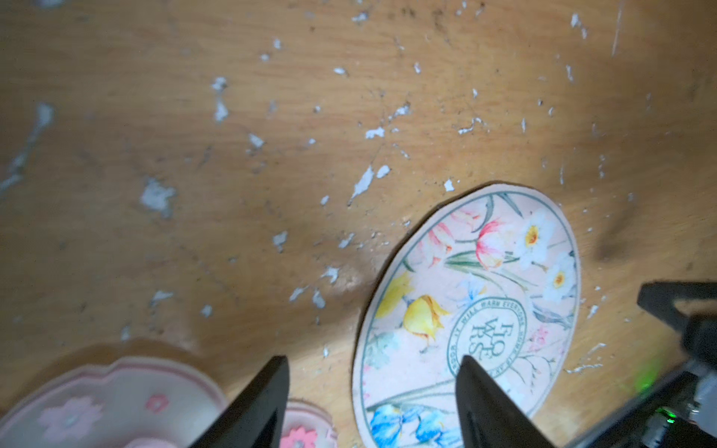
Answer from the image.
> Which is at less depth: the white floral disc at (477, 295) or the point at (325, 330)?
point at (325, 330)
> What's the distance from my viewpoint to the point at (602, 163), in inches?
7
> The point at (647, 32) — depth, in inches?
6
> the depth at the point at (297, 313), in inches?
4
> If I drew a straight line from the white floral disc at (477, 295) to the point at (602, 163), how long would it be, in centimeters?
12
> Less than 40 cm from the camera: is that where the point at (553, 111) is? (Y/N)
Y
